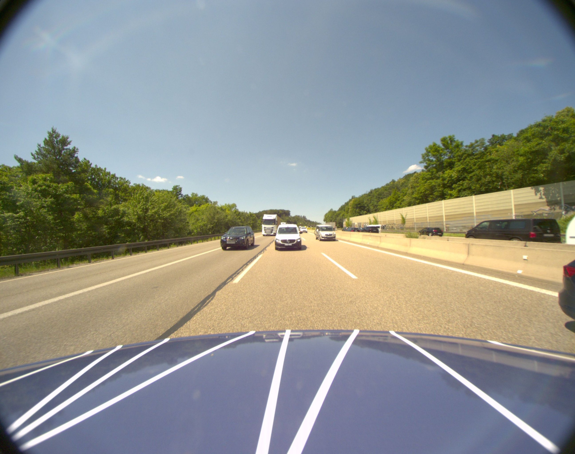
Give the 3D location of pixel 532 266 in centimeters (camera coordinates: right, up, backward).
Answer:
(371, -57, -307)

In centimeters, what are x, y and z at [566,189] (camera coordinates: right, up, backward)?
(3314, 471, -2410)

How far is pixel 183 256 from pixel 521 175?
41.4 meters

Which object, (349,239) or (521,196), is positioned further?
(521,196)

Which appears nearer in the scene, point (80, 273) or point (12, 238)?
point (80, 273)

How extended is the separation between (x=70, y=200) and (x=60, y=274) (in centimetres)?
1180

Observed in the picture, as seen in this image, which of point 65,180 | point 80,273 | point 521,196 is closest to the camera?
point 80,273

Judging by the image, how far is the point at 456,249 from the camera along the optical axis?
25.7 ft

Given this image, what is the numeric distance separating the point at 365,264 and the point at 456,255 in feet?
11.1

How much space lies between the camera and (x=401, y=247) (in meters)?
11.7

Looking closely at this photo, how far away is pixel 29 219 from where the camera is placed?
12.5 metres

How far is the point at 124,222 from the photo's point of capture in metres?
20.6

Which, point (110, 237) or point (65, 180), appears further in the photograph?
point (110, 237)

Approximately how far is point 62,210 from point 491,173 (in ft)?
189

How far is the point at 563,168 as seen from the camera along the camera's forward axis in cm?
2392

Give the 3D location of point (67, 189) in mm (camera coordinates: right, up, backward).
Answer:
(-17195, 3095, -15691)

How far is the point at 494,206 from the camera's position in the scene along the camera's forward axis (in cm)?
2951

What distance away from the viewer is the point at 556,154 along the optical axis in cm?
2312

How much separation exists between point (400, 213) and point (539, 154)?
24202 mm

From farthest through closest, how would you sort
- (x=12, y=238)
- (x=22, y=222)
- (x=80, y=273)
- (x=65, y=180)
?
(x=65, y=180) → (x=12, y=238) → (x=22, y=222) → (x=80, y=273)

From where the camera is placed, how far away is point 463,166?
1314 inches

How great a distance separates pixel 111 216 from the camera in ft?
65.6

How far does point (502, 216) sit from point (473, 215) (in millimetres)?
3298
